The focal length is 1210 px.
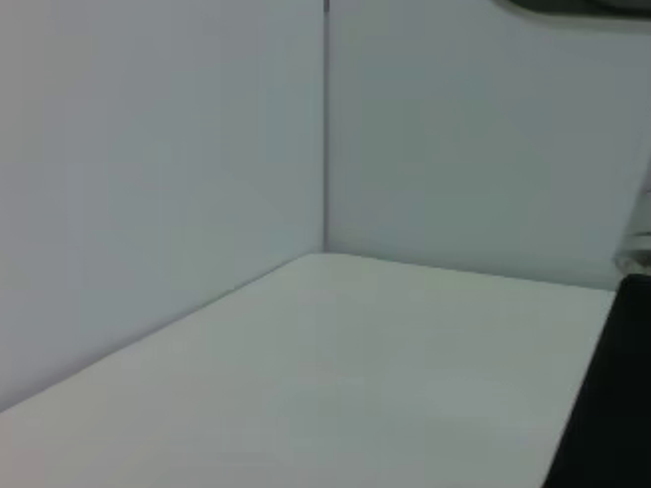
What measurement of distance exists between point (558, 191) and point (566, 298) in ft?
0.255

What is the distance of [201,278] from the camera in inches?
30.81

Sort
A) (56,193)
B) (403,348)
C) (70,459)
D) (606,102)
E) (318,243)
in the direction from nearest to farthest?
(70,459) < (56,193) < (403,348) < (606,102) < (318,243)

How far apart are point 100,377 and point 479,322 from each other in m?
0.247

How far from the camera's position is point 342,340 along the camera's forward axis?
73.7 cm

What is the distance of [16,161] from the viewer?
612 millimetres

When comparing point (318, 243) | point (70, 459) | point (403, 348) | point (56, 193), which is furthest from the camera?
point (318, 243)

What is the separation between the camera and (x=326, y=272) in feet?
2.870

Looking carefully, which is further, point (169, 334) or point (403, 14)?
point (403, 14)

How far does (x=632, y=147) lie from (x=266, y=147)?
9.84 inches

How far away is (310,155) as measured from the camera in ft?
2.942

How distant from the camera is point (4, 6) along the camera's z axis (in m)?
0.589

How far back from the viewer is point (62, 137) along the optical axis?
2.098ft

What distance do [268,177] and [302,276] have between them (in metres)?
0.077

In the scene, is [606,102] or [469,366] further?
[606,102]

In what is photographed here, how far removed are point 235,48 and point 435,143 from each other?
0.579 feet

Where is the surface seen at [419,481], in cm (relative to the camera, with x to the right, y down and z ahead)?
(4.3, 10.9, 55.2)

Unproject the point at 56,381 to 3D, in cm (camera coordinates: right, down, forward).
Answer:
(-14.4, 7.5, 66.6)

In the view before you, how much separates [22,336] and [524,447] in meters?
0.262

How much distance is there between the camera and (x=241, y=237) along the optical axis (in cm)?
82.3

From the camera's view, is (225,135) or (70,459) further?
(225,135)

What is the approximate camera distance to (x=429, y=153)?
0.881 meters

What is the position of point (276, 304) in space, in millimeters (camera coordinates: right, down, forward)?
(-32, 40, 800)
